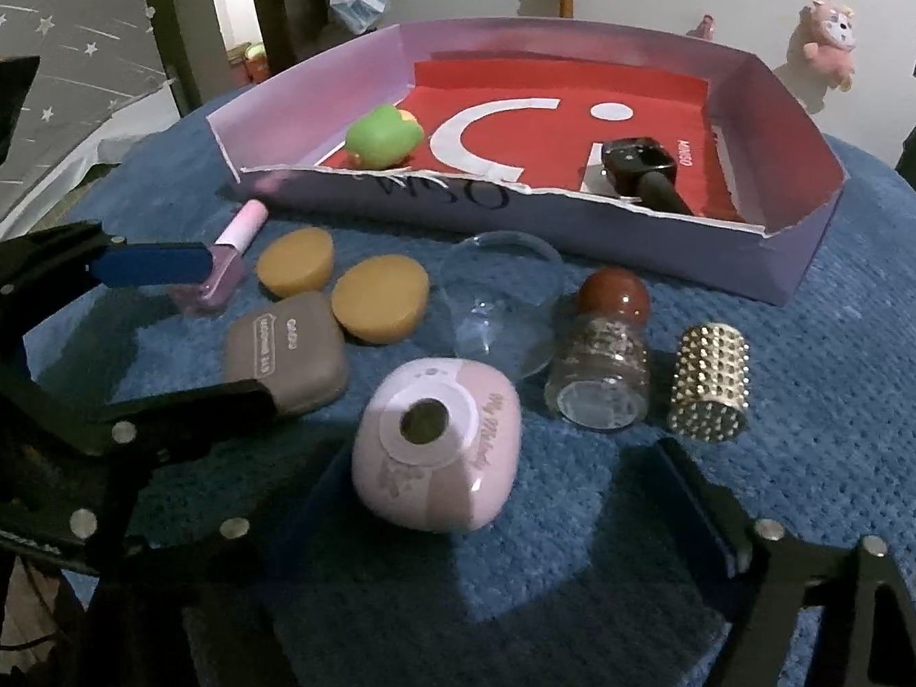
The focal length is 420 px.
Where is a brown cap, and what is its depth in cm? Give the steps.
Position in the image: (614, 292)
Edge pixels: (580, 287), (649, 299)
Apparent span = sqrt((649 - 580)^2 + (299 - 287)^2) = 70 px
Actual span: about 2.4 cm
Distance = focal length * actual span / apparent span = 420 * 2.4 / 70 = 14.4 cm
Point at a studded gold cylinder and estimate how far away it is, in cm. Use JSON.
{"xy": [709, 403], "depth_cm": 10.7}
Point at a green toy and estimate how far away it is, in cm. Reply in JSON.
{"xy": [382, 138], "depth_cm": 21.2}
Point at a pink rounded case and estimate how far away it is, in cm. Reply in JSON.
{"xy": [439, 431], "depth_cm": 10.3}
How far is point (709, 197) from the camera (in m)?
0.203
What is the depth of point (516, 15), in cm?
100.1
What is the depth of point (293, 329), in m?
0.137
